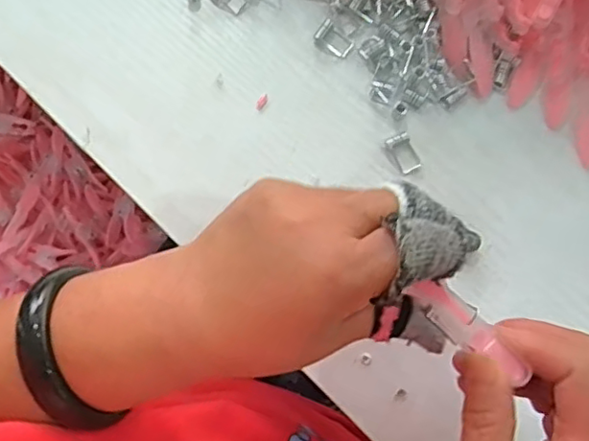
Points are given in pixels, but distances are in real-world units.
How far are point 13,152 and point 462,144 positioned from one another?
1.789ft

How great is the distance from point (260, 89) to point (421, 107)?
9.5 cm

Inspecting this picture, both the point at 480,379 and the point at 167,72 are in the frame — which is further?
the point at 167,72

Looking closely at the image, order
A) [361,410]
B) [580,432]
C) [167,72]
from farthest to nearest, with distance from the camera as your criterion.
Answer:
1. [167,72]
2. [361,410]
3. [580,432]

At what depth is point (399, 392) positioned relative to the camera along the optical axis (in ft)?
1.068

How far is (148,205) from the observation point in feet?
1.110

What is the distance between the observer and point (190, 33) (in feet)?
1.202

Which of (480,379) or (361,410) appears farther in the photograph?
(361,410)

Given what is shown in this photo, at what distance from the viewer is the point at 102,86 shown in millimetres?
360

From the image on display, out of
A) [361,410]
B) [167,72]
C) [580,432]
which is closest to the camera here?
[580,432]

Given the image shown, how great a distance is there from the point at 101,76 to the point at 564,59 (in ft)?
0.888

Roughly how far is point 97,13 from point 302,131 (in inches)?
5.74

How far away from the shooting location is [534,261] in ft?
1.112

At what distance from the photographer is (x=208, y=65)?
1.185 ft

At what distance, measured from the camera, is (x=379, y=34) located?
362 mm

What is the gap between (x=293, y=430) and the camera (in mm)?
351

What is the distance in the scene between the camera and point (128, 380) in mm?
244

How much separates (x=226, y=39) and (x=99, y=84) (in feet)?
0.264

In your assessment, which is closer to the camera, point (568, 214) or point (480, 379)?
point (480, 379)

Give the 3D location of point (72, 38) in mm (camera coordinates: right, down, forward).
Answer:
(-134, -110, 367)

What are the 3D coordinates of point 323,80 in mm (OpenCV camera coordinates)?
(17, -83, 360)

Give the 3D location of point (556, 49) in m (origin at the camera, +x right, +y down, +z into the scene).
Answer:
(0.150, -0.098, 0.348)

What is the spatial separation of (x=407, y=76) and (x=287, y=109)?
72 millimetres
